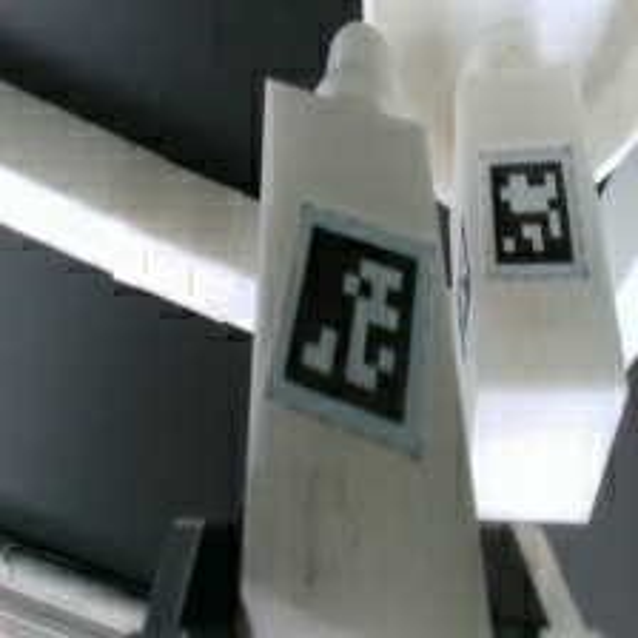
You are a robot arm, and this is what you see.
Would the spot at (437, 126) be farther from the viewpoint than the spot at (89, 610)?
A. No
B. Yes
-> A.
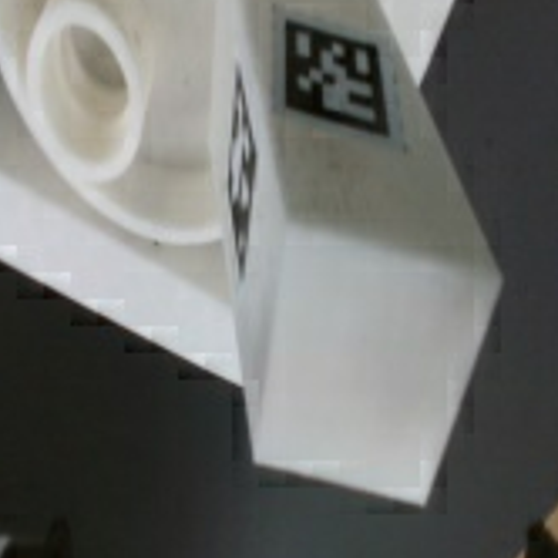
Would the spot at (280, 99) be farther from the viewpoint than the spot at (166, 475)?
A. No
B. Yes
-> A.
